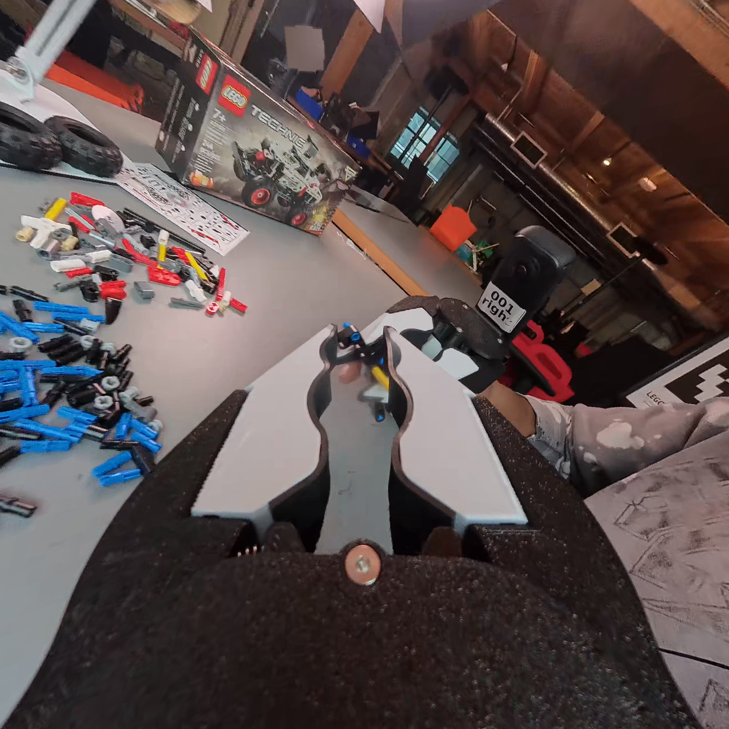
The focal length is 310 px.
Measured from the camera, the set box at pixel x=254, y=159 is 0.422 m away.
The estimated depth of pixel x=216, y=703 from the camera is 0.038 m.
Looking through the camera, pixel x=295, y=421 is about 0.085 m away.
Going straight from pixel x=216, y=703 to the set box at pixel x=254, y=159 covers 0.517 m.
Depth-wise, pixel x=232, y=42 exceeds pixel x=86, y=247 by 3.421 m.
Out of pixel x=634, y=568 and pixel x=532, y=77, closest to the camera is pixel x=634, y=568.
